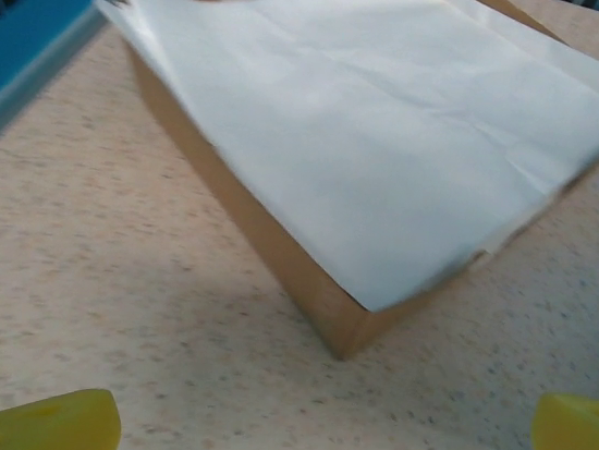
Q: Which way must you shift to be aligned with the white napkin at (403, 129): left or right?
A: right
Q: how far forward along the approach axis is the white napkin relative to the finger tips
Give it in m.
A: 0.153 m
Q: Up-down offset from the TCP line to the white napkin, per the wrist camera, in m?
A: up 0.034 m
